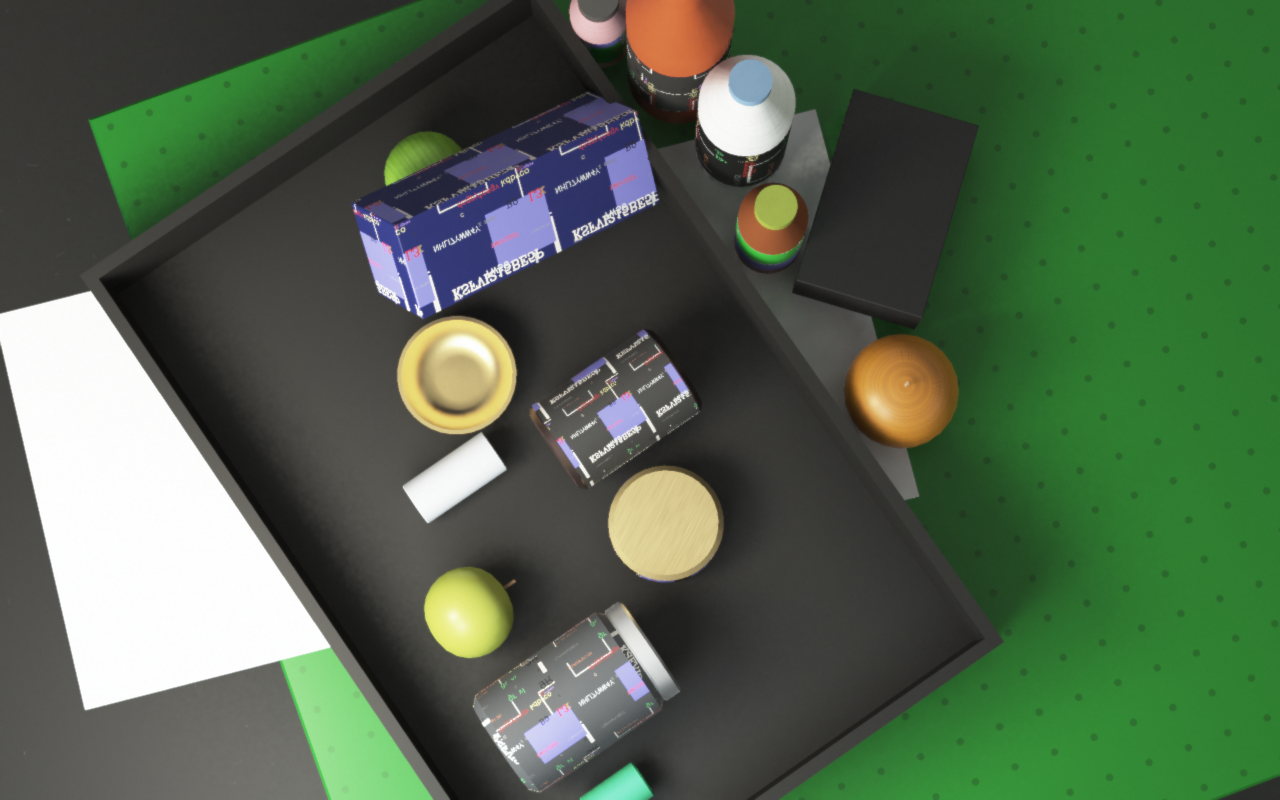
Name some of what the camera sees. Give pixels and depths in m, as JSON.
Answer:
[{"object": "bowl", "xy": [456, 375], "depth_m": 2.006}, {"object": "can", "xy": [665, 524], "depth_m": 1.962}]

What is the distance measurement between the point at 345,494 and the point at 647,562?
23.5cm

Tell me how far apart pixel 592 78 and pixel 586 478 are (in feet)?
0.966

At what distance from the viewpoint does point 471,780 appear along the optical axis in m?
1.975

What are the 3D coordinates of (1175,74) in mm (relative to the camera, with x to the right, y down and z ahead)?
(410, -249, 2041)

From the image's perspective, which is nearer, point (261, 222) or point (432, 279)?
point (432, 279)

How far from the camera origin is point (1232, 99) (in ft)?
6.687

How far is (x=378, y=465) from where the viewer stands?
200.3cm

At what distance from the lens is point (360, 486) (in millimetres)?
2001

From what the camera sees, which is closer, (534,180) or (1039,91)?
(534,180)

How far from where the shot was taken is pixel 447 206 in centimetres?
187.6

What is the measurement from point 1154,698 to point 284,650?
64.9cm

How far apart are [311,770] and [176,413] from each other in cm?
76.3

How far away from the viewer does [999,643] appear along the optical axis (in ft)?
6.278

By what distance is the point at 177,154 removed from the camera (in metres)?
2.036

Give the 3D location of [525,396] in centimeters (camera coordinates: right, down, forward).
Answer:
(-8.6, -0.3, 200.8)

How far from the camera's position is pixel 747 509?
1998mm
